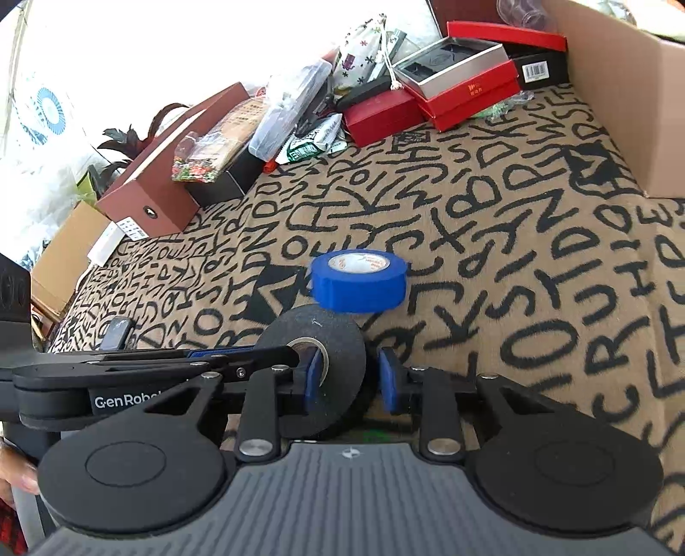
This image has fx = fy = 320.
the spot at (547, 262) camera depth = 16.6 centimetres.
the spot at (149, 67) camera depth = 48.1 centimetres.
the spot at (341, 101) camera depth = 36.0 centimetres.
